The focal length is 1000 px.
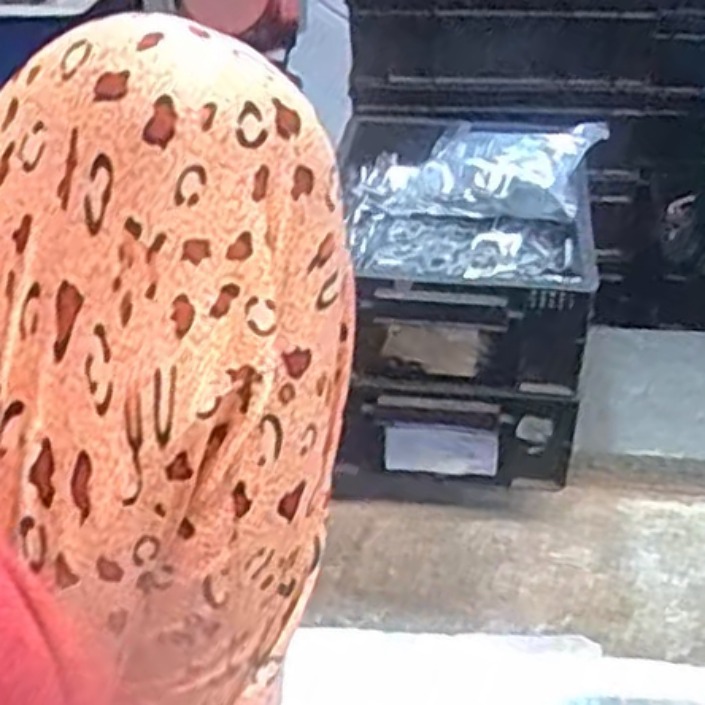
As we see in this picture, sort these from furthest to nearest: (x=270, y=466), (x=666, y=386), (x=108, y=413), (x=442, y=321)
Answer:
(x=666, y=386) → (x=442, y=321) → (x=270, y=466) → (x=108, y=413)

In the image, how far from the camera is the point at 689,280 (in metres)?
1.208

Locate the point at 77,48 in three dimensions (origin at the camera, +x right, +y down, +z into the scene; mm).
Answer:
(-82, -90, 297)

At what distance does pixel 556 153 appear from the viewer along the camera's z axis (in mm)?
935

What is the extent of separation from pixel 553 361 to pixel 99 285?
578mm

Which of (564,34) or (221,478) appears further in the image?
(564,34)

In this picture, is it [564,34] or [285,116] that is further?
[564,34]

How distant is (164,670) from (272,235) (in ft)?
0.519

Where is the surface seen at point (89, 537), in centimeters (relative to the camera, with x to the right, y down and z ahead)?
(-7.6, 5.4, 29.7)

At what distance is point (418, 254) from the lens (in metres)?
0.908

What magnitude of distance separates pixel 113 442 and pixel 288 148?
10.2 centimetres

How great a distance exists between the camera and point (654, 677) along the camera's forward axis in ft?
2.015

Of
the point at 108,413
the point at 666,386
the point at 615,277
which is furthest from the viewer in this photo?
the point at 615,277

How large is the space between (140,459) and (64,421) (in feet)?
0.079

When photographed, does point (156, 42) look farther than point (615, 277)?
No

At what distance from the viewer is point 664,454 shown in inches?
37.99

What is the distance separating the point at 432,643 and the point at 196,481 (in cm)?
37.7

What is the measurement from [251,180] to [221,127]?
0.018 m

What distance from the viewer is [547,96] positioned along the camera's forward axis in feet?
3.599

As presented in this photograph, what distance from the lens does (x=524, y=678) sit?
62.2 centimetres

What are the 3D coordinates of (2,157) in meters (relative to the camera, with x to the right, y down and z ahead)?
(-0.103, -0.057, 0.297)

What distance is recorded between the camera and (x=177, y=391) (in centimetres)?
29.4

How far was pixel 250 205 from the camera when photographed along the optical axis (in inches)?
11.69
